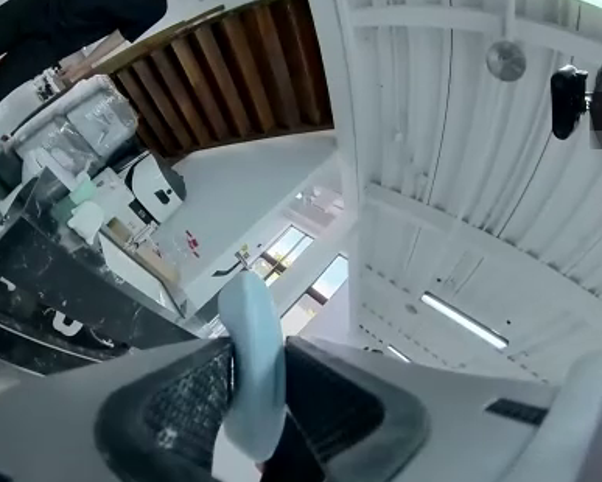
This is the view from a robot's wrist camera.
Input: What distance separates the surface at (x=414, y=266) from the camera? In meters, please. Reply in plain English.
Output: 3.13m, roughly.
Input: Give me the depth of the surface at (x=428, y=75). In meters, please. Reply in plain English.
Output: Looks like 1.37m.
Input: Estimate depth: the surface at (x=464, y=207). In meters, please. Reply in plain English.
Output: 1.76m from the camera.
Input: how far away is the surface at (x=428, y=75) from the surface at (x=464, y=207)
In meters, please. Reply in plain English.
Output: Roughly 1.04m.
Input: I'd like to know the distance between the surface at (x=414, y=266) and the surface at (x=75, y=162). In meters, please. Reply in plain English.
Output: Best guess: 3.74m.
